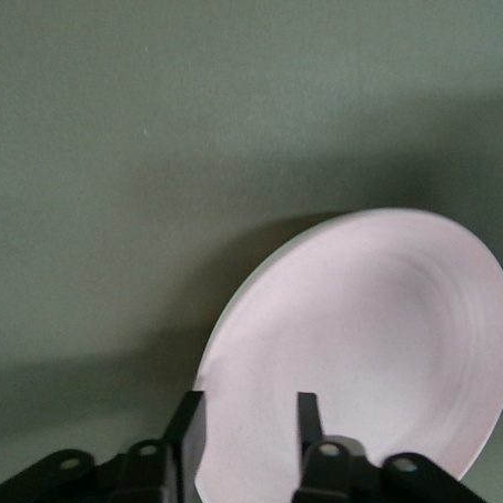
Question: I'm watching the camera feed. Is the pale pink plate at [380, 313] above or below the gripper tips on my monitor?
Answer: above

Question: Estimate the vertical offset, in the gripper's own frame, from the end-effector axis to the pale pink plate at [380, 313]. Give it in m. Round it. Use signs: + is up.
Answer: 0.04

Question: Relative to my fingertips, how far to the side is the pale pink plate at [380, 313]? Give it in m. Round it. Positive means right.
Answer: 0.06

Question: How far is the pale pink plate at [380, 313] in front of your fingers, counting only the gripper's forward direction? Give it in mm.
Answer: 60

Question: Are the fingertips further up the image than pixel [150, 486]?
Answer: yes

